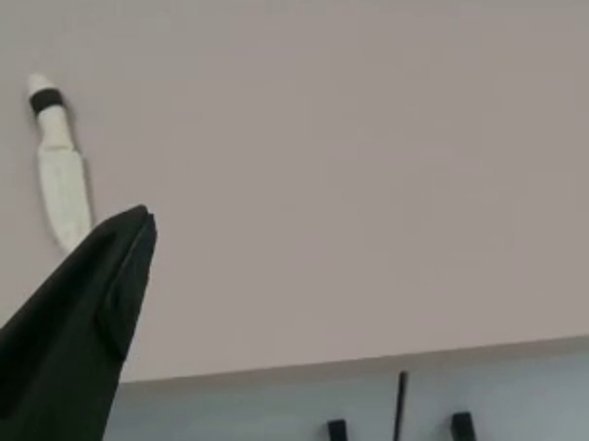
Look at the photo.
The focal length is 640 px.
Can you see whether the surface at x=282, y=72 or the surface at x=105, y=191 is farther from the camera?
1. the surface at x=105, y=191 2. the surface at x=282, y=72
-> 2.
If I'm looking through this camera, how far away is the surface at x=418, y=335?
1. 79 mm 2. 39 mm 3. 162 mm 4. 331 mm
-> 4.
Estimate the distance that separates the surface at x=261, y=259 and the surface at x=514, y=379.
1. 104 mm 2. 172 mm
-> 2.
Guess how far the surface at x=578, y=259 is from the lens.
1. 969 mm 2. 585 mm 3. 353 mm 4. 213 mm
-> 3.
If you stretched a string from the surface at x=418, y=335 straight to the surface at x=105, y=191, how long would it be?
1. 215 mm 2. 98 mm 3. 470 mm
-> 1.
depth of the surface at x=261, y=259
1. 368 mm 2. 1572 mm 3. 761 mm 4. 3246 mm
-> 1.
